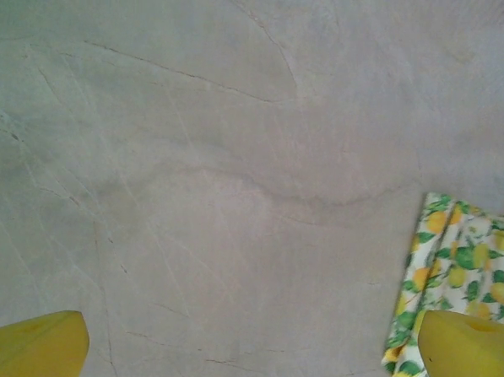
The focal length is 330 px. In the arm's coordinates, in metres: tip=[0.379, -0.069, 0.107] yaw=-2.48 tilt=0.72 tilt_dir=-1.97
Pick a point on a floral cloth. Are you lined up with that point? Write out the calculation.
Floral cloth: pixel (466, 261)
Going straight down, the gripper lands at: (142, 258)
Gap right in the picture ~ 0.287 m
Gap up in the picture ~ -0.047 m
Picture right, in the arm's axes = (cos(yaw), sin(yaw)) = (cos(-2.48), sin(-2.48)) = (-0.789, -0.614)
Picture up, in the arm's axes = (-sin(yaw), cos(yaw)) = (0.614, -0.789)
Move = gap right * picture right + gap up * picture up = 0.287 * (-0.789, -0.614) + (-0.047) * (0.614, -0.789) = (-0.255, -0.139) m
Target = tip + move = (0.379, -0.069) + (-0.255, -0.139) = (0.124, -0.208) m
Length of the move = sqrt((-0.255)**2 + (-0.139)**2) = 0.290 m
Lined up (within 0.02 m)? 0.290 >= 0.02, so no
